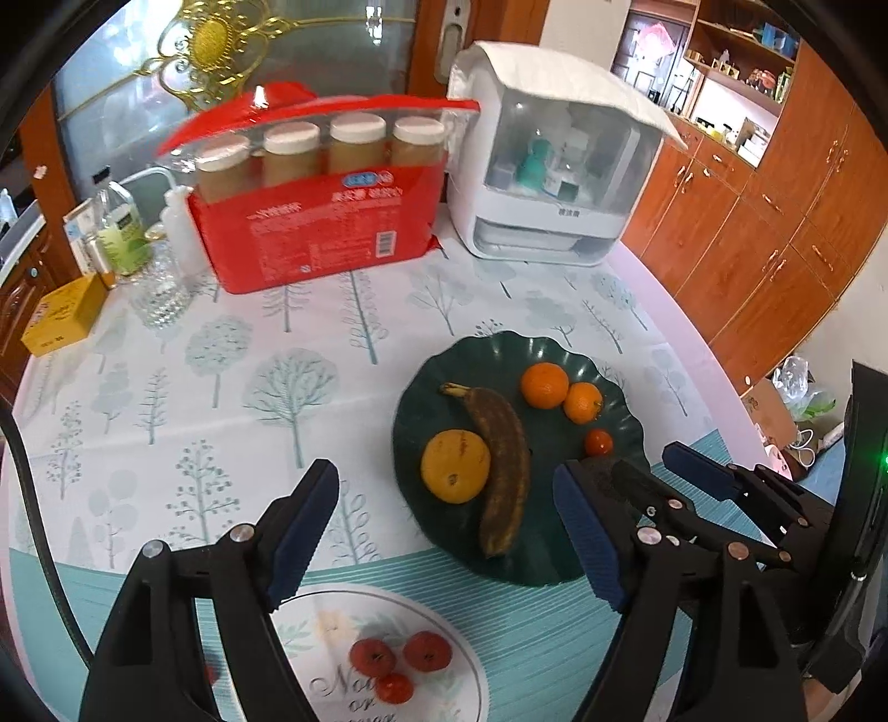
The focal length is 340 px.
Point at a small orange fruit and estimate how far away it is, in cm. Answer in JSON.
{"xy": [544, 382], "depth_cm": 30.5}
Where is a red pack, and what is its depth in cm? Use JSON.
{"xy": [306, 186], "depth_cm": 27.7}
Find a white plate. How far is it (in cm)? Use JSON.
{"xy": [319, 625], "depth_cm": 19.5}
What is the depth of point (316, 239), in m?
0.341
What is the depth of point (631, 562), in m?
0.065
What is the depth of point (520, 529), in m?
0.257
